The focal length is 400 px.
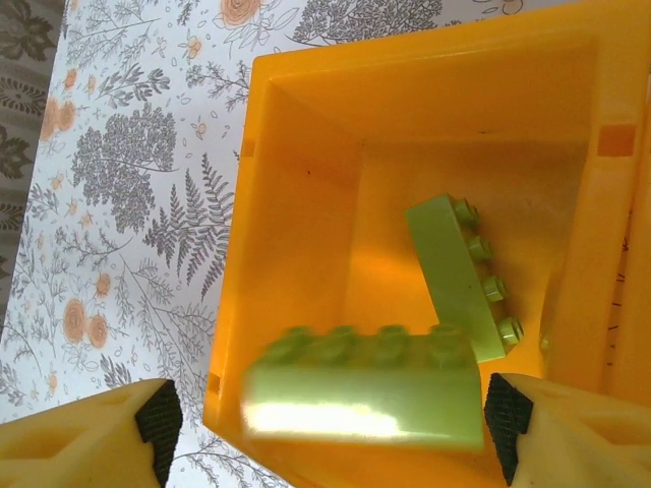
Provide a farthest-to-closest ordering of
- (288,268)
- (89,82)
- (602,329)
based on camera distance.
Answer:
1. (89,82)
2. (288,268)
3. (602,329)

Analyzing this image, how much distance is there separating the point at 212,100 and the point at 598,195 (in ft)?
0.835

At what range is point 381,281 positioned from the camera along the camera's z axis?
0.197m

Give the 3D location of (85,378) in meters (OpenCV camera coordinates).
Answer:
(-0.209, 0.116, 0.338)

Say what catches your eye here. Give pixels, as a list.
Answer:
- blurred lime green brick (362, 391)

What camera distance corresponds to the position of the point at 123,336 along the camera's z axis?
1.029 ft

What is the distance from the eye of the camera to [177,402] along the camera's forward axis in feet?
0.308

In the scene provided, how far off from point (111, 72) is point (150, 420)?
0.373 metres

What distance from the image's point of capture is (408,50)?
11.7cm

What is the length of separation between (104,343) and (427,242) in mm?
295

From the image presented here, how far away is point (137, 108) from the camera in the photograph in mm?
329

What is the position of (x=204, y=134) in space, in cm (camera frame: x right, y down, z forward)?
(-8.7, -7.7, 28.0)

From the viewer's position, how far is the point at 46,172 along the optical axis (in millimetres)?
409

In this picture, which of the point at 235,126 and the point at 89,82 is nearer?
the point at 235,126

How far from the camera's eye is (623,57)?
3.49 inches

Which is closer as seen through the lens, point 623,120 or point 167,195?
point 623,120

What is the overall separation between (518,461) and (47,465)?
0.277 ft

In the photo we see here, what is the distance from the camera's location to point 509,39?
103 mm
